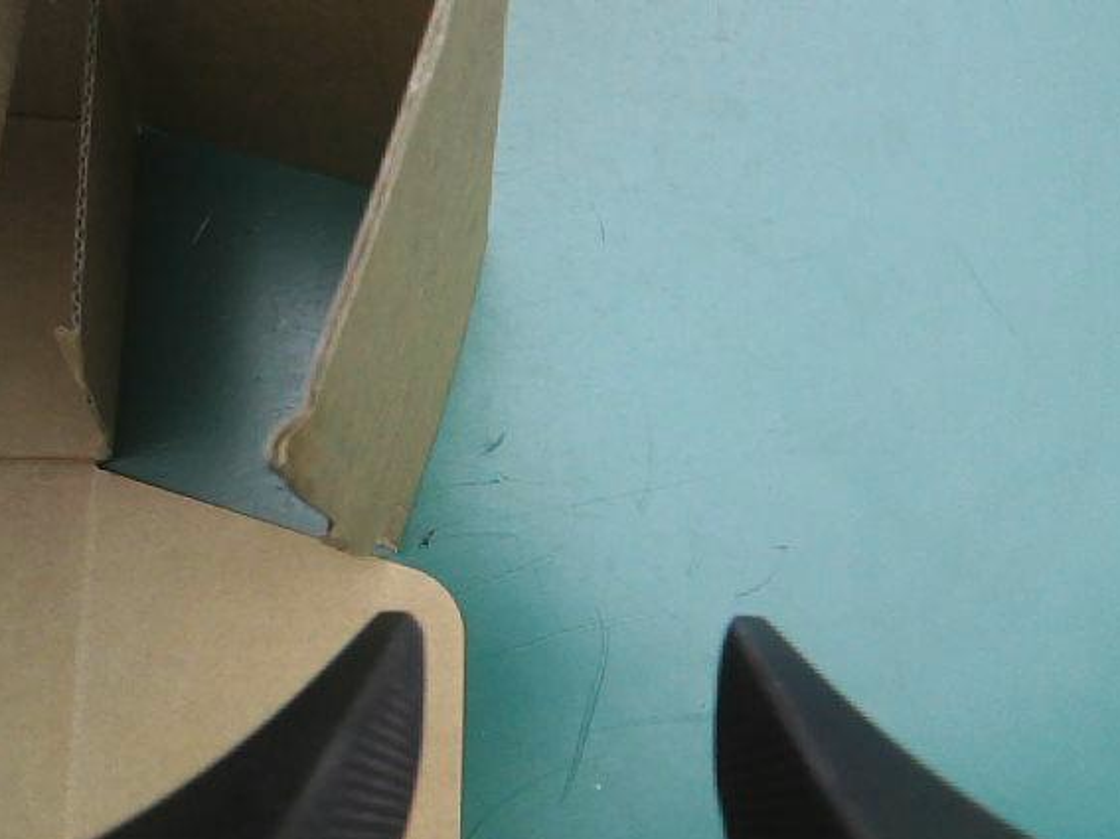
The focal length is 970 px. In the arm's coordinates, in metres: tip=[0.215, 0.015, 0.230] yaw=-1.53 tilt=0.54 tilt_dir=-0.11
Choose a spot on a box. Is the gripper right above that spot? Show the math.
Box: pixel (95, 593)
Where the gripper would land: (512, 637)
Error right in the picture ≈ -0.108 m
Error up in the picture ≈ 0.010 m
Picture right, in the arm's axes = (cos(yaw), sin(yaw)) = (cos(-1.53), sin(-1.53)) = (0.041, -0.999)
Picture up, in the arm's axes = (-sin(yaw), cos(yaw)) = (0.999, 0.041)
Move = error right × picture right + error up × picture up = -0.108 × (0.041, -0.999) + 0.010 × (0.999, 0.041) = (0.006, 0.108) m
Target = tip + move = (0.215, 0.015) + (0.006, 0.108) = (0.221, 0.123) m
Distance to move = √(0.006² + 0.108²) = 0.108 m
Lined up (within 0.02 m)? 0.108 ≥ 0.02, so no
